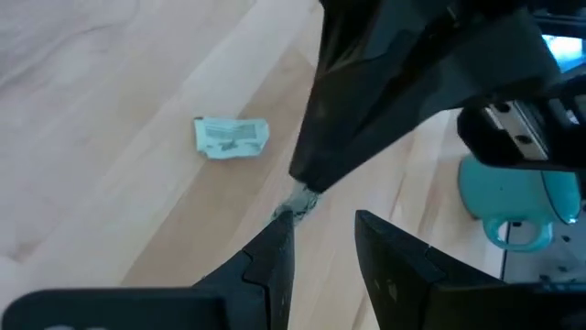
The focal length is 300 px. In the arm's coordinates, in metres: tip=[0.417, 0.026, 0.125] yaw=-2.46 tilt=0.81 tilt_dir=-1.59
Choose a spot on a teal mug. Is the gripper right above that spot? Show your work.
Teal mug: at (507, 195)
Going straight down, the gripper lands at: (211, 229)
Error right in the picture ≈ 0.330 m
Error up in the picture ≈ 0.044 m
Picture right, in the arm's axes = (cos(yaw), sin(yaw)) = (cos(-2.46), sin(-2.46)) = (-0.777, -0.630)
Picture up, in the arm's axes = (-sin(yaw), cos(yaw)) = (0.630, -0.777)
Move = error right * picture right + error up * picture up = 0.330 * (-0.777, -0.630) + 0.044 * (0.630, -0.777) = (-0.229, -0.242) m
Goal = tip + move = (0.417, 0.026) + (-0.229, -0.242) = (0.188, -0.216) m
Distance to move = sqrt((-0.229)^2 + (-0.242)^2) = 0.333 m
Lined up (within 0.02 m)? 0.333 >= 0.02, so no
